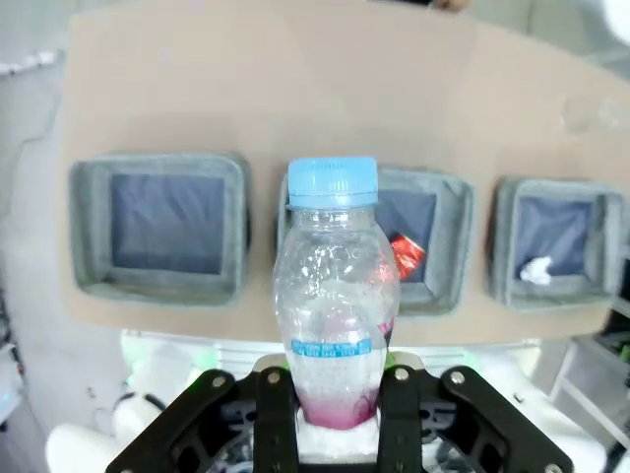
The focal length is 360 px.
### distance from camera to the blue cap seen at (334,181)?
103 millimetres or so.

### Can you tell how far the bottle seen at (337,297) is from the camera?
100 millimetres.

### I'm trying to figure out if the spot at pixel (587,210) or the spot at pixel (47,322) is closer to the camera. Which?
It's the spot at pixel (587,210).

### Need the closer of the spot at pixel (319,433) and the spot at pixel (401,111) to the camera.
Going with the spot at pixel (319,433).

### Tell me if the spot at pixel (13,246) is nearer to the camera than 3000 millimetres.
yes

### Distance from camera: which is greater, the spot at pixel (140,378) or the spot at pixel (337,305)?
The spot at pixel (140,378) sits farther back.

